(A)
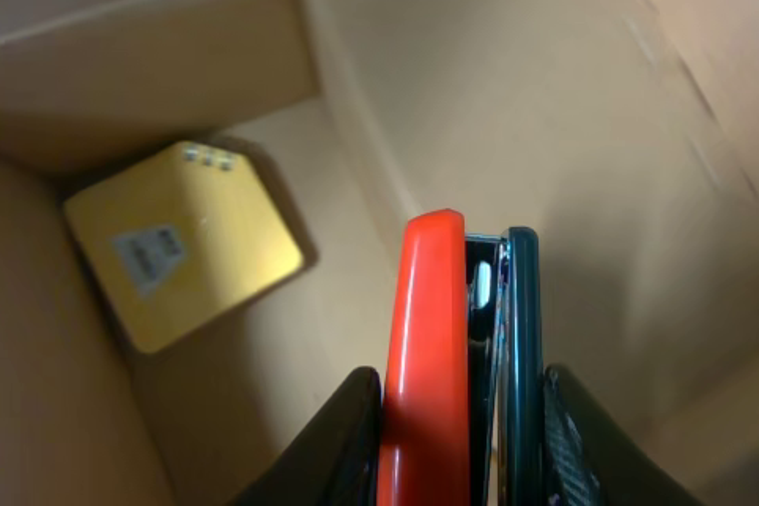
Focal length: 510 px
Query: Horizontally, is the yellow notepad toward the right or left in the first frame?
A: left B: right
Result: A
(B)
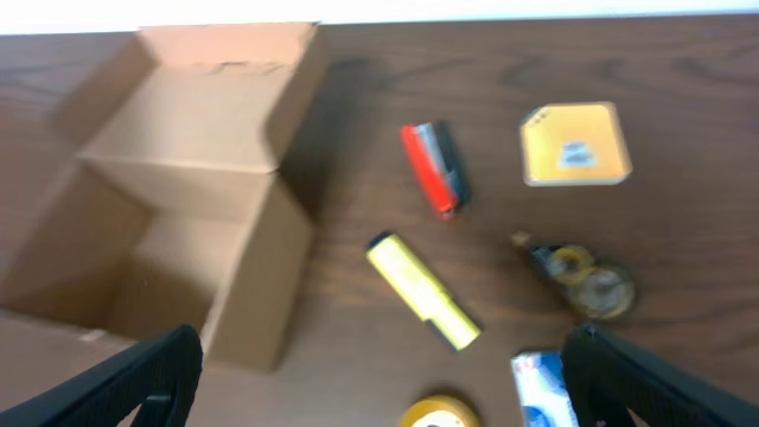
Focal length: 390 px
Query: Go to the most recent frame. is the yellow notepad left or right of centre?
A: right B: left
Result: A
